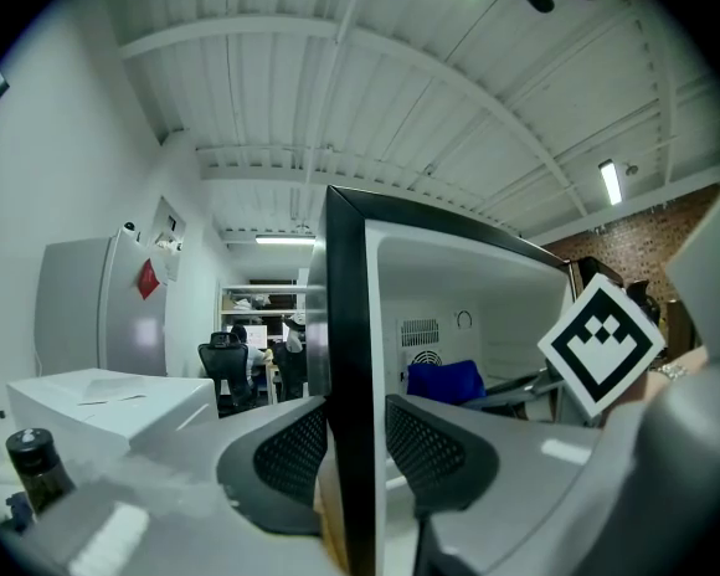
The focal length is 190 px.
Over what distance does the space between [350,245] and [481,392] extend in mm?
205

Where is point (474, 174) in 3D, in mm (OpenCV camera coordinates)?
(1455, -1466, 2007)

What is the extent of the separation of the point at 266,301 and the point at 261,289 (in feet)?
1.084

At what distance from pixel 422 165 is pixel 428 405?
2524mm

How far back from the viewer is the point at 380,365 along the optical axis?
0.101 meters

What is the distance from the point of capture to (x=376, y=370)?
0.326 ft

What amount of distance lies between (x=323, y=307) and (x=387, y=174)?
249.9 centimetres

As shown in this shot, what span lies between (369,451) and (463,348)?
36.6 cm

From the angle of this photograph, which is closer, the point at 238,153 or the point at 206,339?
the point at 238,153

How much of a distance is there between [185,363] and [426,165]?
3466mm

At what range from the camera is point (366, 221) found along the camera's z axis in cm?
10.6

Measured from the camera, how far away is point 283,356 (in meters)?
1.452

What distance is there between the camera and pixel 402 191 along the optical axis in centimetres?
239.0

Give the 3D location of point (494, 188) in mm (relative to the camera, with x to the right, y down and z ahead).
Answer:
(1901, -1445, 2194)

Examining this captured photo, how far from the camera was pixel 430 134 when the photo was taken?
1545mm

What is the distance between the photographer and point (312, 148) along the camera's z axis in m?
1.551

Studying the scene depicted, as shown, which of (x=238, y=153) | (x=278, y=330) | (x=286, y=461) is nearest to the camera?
(x=286, y=461)

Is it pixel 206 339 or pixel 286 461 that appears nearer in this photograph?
pixel 286 461

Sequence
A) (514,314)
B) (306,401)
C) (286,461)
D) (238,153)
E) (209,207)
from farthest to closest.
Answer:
(209,207) > (238,153) > (514,314) > (306,401) > (286,461)

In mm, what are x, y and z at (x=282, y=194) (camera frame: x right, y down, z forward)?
(-1056, -1307, 2349)

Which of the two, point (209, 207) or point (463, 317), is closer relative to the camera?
point (463, 317)

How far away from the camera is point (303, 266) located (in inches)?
148.04

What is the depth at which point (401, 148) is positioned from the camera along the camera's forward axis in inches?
68.47
